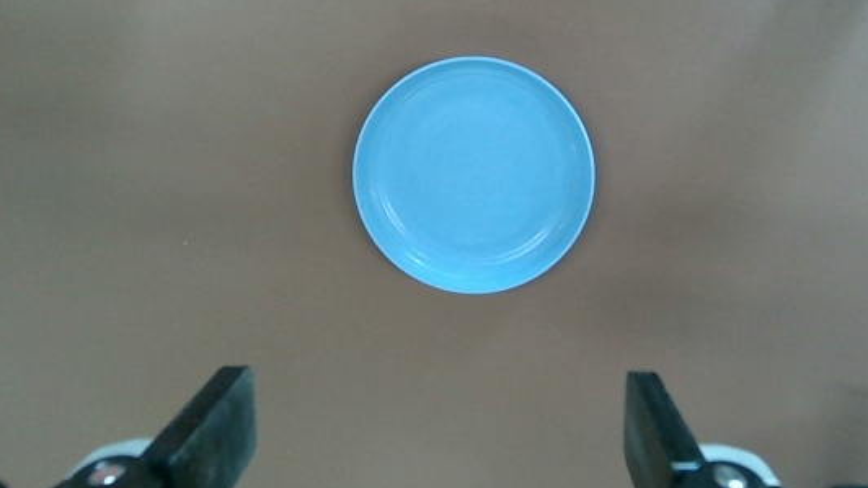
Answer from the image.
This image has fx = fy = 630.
Quick one: lateral offset from the jaws to the blue plate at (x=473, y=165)? Answer in a sentence. -> The TCP must translate sideways to align with the blue plate, by 3 millimetres to the right.
How much farther forward along the gripper's pointing direction is the blue plate than the fingertips? Answer in a sentence. -> For the fingertips to be even with the blue plate, the arm must advance 377 millimetres.
